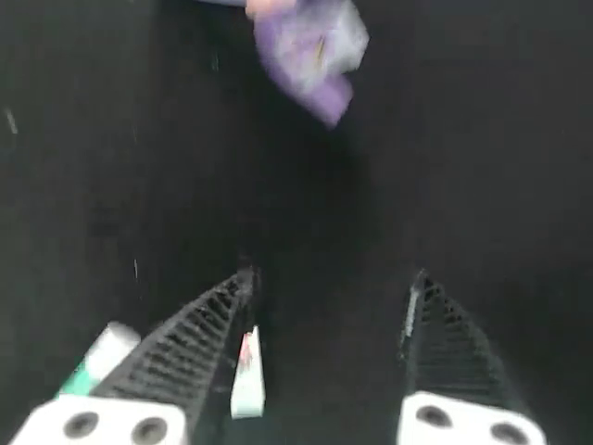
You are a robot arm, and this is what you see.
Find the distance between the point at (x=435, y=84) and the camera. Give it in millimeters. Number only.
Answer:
245
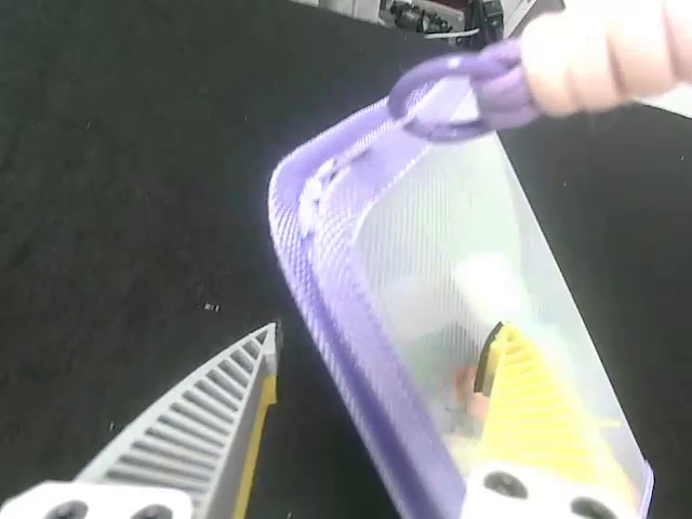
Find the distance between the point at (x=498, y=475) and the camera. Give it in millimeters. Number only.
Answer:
76
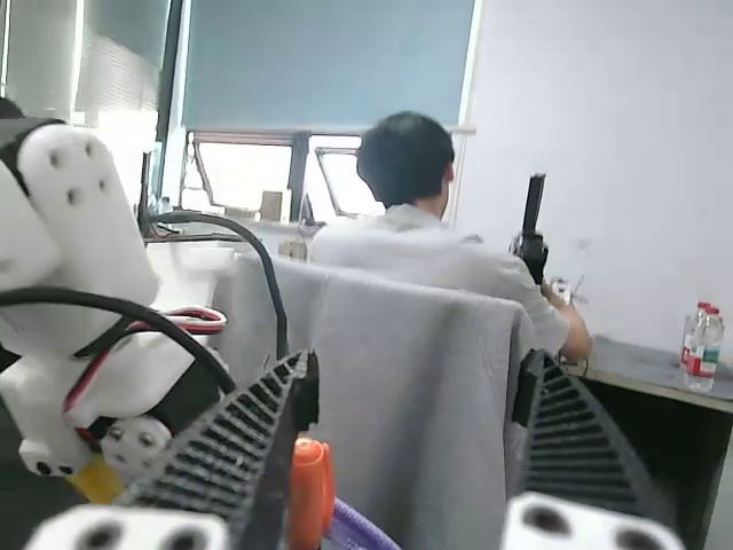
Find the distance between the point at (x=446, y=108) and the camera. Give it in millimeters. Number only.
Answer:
2099
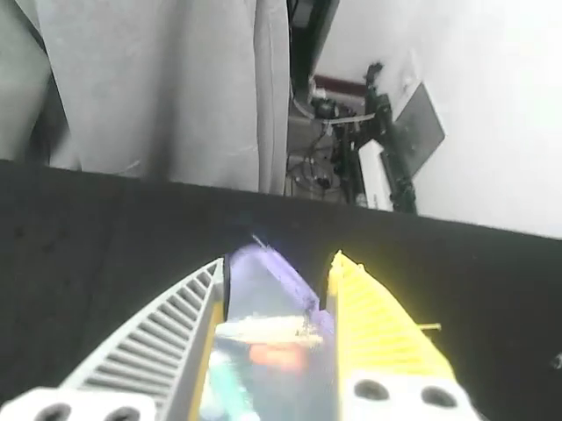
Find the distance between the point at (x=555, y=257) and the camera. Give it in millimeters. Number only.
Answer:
543
